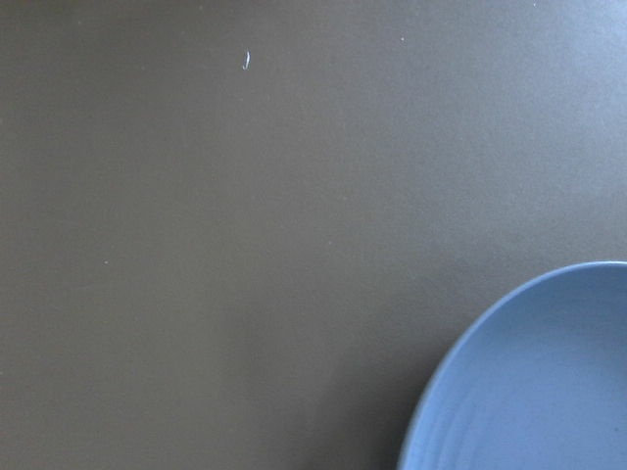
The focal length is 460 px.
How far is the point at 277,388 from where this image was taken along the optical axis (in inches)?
7.52

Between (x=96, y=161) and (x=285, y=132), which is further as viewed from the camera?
(x=285, y=132)

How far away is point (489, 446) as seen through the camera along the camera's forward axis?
7.99 inches

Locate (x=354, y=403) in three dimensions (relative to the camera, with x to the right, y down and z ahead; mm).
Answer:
(17, 72, 197)

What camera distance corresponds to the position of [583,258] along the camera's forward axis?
237 mm

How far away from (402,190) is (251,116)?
0.263ft

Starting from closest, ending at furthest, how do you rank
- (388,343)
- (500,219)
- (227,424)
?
1. (227,424)
2. (388,343)
3. (500,219)

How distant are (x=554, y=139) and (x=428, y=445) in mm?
173

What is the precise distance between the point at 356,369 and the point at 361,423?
0.022 meters

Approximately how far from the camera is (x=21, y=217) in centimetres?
18.2

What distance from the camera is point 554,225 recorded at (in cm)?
23.7

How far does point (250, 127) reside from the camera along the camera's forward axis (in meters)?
0.211

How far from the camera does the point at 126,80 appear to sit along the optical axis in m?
0.202

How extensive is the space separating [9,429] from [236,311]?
93 millimetres

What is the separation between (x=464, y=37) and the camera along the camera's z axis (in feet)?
0.813

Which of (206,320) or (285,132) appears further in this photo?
(285,132)

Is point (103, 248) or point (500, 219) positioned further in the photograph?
point (500, 219)

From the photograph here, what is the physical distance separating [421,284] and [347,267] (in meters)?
0.037

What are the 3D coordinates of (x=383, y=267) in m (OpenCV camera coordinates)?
(0.032, 0.014, 0.212)

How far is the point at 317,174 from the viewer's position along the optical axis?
0.701 ft

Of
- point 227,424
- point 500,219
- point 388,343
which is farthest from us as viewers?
point 500,219

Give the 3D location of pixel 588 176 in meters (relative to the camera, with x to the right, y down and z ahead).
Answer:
(0.149, -0.033, 0.248)

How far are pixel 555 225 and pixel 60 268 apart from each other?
0.235m
